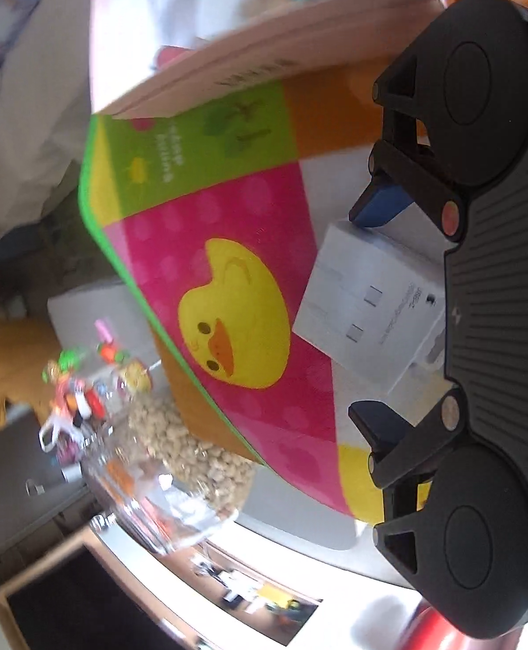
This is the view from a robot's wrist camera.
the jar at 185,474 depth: 0.467 m
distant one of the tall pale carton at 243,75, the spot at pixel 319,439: The spot at pixel 319,439
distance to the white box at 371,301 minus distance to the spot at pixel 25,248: -1.486 m
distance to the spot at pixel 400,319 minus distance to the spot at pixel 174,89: -0.022 m
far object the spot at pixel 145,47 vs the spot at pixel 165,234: The spot at pixel 165,234
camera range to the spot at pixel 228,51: 0.103 m
